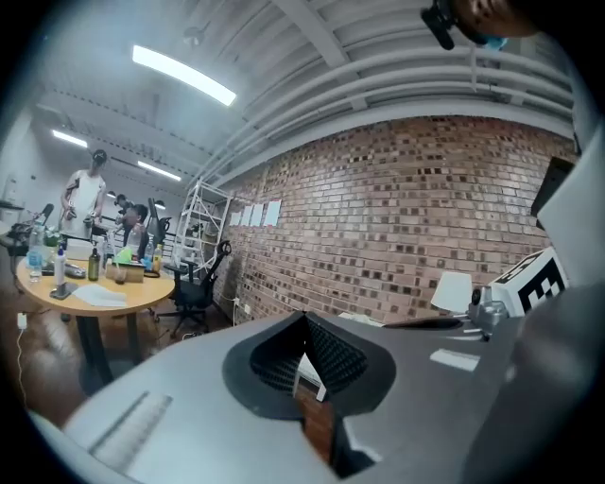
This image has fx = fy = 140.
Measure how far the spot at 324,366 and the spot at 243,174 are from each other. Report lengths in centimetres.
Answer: I get 275 cm.
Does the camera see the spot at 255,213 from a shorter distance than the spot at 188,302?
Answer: No
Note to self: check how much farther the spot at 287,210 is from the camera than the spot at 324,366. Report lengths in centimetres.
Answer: 131 cm, approximately.
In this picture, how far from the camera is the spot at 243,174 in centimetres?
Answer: Somewhere near 228 cm.
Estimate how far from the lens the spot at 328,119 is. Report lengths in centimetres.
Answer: 133 cm or so.
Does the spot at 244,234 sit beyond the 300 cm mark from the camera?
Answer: No
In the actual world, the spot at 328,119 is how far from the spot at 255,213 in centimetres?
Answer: I'd say 143 cm.
